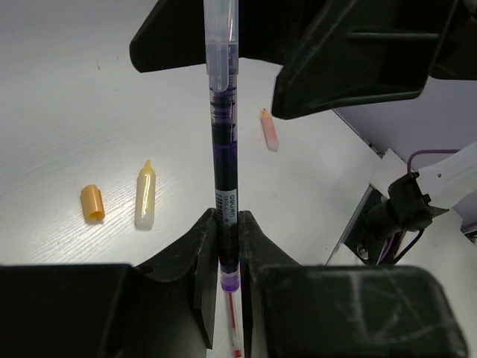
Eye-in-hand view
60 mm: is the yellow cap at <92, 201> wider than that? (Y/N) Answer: N.
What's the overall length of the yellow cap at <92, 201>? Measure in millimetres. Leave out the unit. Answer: 44
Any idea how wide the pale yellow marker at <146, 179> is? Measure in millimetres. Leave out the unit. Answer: 24
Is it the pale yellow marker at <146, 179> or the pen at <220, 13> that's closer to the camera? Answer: pen
